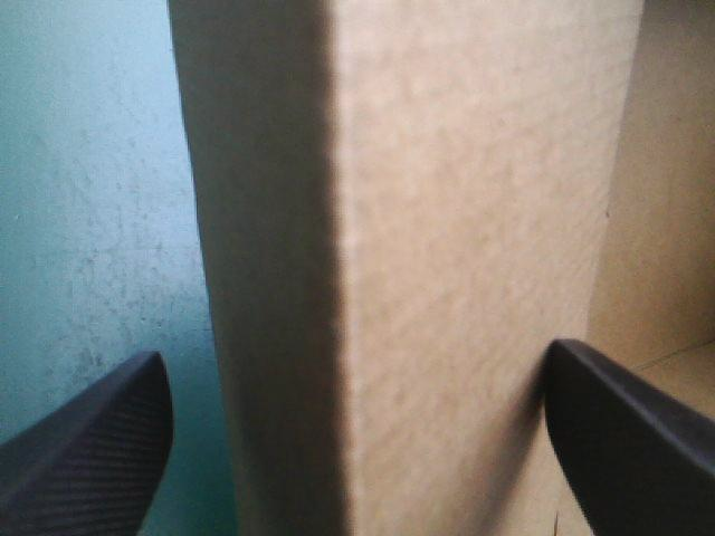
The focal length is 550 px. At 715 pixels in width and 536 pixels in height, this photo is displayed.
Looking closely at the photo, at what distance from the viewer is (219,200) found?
0.291 feet

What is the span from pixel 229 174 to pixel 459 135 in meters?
0.034

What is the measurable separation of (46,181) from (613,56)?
0.326m

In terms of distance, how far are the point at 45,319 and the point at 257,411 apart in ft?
0.875

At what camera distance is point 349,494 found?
2.81 inches

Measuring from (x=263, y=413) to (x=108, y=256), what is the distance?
277 mm

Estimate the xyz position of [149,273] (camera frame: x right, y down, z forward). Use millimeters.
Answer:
(-125, 20, 340)

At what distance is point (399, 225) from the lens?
66mm

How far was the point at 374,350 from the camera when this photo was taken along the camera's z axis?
67mm

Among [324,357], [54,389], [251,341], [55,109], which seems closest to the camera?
[324,357]

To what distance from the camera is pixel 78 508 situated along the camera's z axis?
3.29 inches

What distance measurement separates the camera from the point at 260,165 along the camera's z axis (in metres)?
0.072

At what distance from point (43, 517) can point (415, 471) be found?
5.1cm

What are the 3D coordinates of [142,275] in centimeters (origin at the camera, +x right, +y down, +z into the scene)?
(-12.8, 2.1, 33.8)

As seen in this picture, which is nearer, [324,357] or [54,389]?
[324,357]

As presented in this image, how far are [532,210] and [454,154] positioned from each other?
30mm

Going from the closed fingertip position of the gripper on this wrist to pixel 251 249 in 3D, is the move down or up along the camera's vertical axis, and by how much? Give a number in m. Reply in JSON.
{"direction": "up", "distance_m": 0.030}

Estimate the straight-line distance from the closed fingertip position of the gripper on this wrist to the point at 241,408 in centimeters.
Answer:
2.8

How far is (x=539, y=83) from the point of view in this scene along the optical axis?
0.086 meters

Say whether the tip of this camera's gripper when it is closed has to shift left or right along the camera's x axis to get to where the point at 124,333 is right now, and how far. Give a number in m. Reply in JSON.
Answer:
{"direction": "left", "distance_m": 0.135}

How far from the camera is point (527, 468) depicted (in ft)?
0.416

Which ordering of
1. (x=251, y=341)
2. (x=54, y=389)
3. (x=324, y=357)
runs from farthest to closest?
(x=54, y=389) > (x=251, y=341) > (x=324, y=357)

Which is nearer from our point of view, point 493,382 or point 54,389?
point 493,382

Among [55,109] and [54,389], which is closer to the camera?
[54,389]

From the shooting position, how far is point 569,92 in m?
0.096

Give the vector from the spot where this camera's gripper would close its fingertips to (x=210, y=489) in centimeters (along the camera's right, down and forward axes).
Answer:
(-8.2, 10.9, 19.4)

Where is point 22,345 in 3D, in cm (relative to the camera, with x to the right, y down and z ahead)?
(-17.9, 5.7, 30.3)
